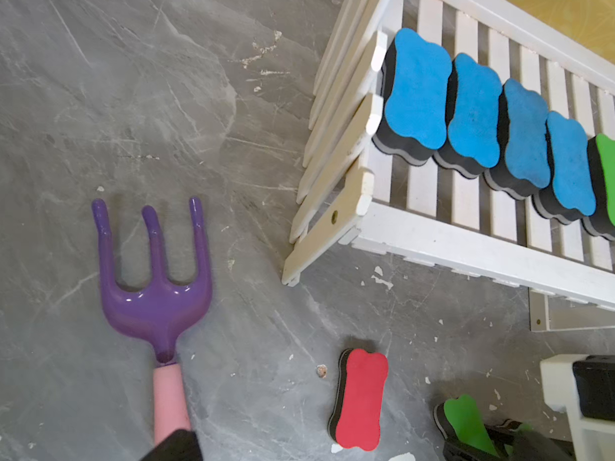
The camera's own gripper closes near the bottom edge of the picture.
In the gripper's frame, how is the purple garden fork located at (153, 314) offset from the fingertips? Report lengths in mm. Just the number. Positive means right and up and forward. (-142, -53, 137)
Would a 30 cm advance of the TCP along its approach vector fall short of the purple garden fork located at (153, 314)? no
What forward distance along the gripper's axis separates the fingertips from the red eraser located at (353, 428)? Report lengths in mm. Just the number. 116
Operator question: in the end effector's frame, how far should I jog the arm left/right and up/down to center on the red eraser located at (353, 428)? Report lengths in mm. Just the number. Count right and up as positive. (3, -140)
